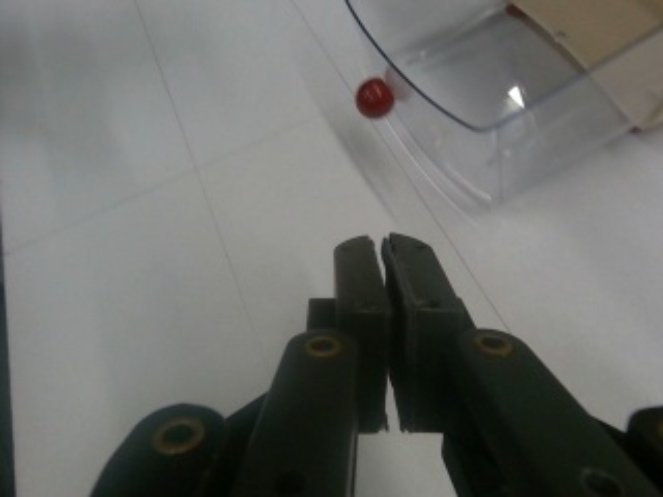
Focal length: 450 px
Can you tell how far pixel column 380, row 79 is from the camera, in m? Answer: About 0.187 m
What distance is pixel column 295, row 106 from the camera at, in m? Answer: About 0.244 m
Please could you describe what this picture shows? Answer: A dark gripper with its jaws nearly closed points towards a shiny red ball-like object beside a clear plastic container.
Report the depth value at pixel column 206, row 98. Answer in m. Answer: About 0.257 m
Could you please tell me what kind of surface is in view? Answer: A white surface with thin lines
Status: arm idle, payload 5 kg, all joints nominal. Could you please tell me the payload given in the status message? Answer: 5 kg
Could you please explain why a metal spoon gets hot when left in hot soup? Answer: Metal conducts heat well, so heat from the soup travels along the spoon.
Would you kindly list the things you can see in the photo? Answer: I can see a small round red object, a clear plastic container with something tan in it, and a dark gripper.
